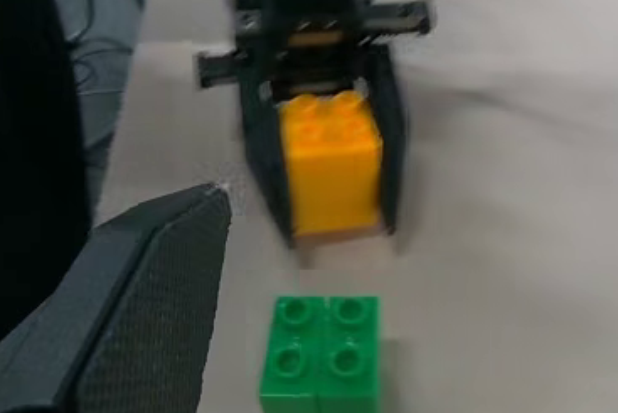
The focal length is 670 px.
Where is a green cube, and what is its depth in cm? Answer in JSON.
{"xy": [319, 375], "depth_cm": 16.9}
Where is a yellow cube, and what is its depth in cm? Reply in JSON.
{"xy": [325, 162], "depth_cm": 22.7}
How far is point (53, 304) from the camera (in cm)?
6.6
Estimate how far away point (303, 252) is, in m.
0.241
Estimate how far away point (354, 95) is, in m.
0.250
